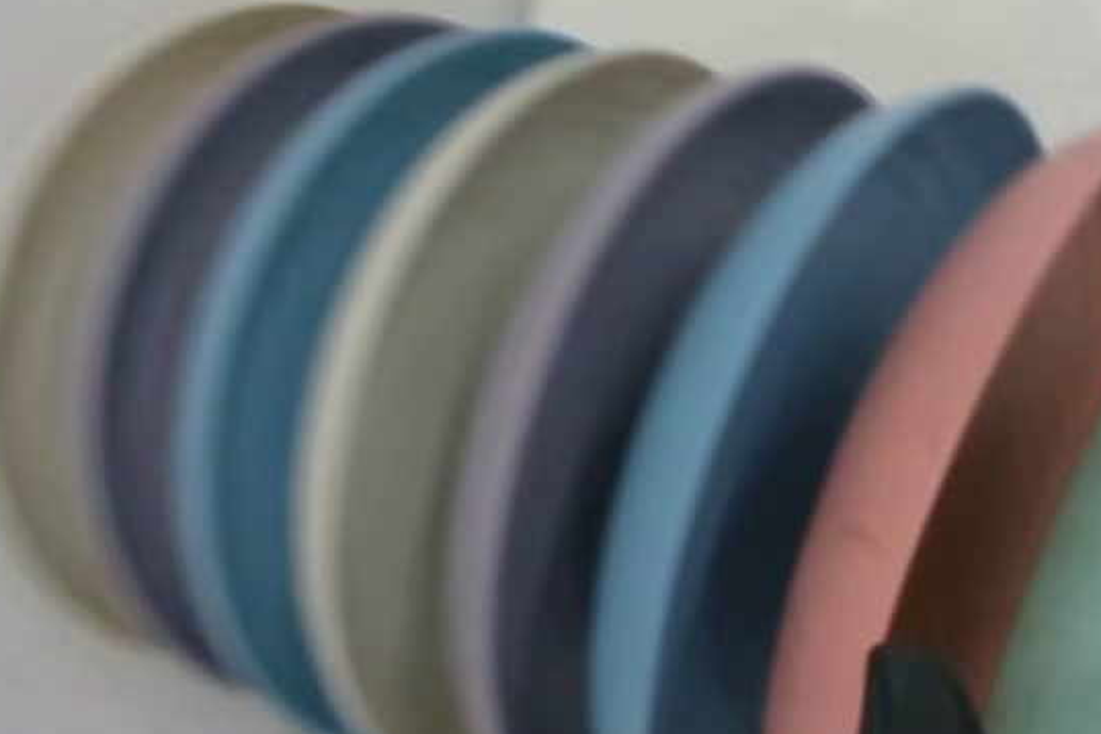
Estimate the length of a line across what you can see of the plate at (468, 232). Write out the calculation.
Actual size ~ 15.4 cm
Edges: (360, 727), (563, 58)
Size in pixels = sqrt((563 - 360)**2 + (727 - 58)**2) = 699 px
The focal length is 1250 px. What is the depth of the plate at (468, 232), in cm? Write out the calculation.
Depth = focal length * actual size / size in pixels = 1250 * 15.4 / 699 = 27.5 cm
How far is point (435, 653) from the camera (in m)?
0.27
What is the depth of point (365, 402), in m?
0.25
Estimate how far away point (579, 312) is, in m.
0.24
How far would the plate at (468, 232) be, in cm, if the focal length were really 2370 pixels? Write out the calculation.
Depth = focal length * actual size / size in pixels = 2370 * 15.4 / 699 = 52.2 cm
